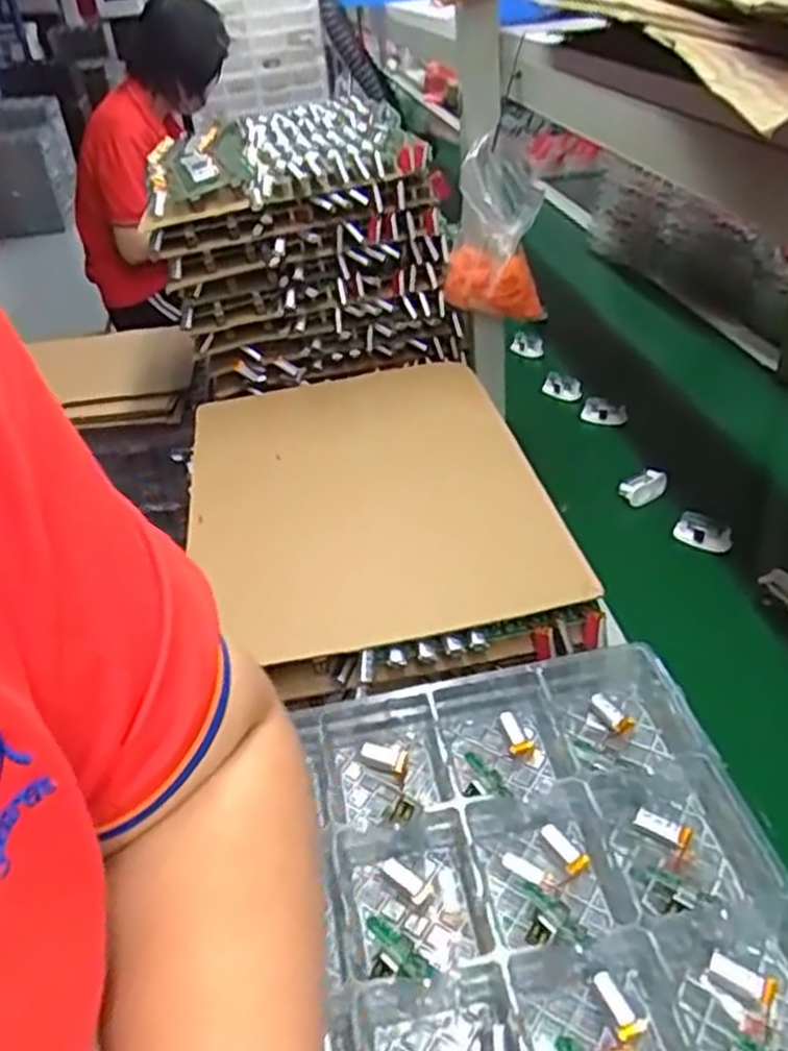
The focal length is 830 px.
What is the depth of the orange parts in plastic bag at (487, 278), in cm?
96.3
